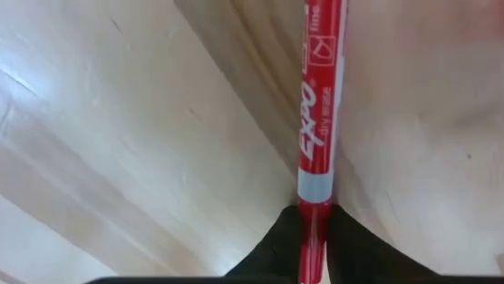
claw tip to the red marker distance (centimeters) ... 4
